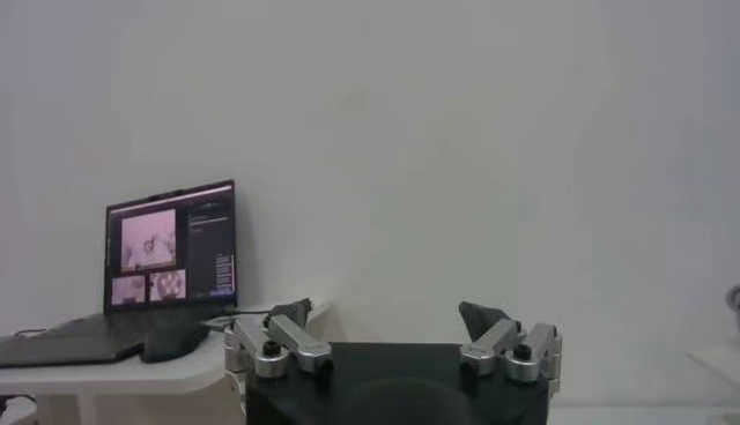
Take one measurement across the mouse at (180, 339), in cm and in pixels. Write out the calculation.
Real size: about 8.1 cm
Edges: (144, 346), (207, 335)
Apparent size = sqrt((207 - 144)^2 + (346 - 335)^2) = 64 px
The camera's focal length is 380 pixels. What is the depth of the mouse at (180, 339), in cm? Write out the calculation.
Distance = focal length * real size / apparent size = 380 * 8.1 / 64 = 48.1 cm
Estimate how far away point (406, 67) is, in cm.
67.9
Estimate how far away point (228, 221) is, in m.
0.736
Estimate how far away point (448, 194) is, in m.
0.647
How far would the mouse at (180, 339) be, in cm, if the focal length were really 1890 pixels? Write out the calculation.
Distance = focal length * real size / apparent size = 1890 * 8.1 / 64 = 239.2 cm
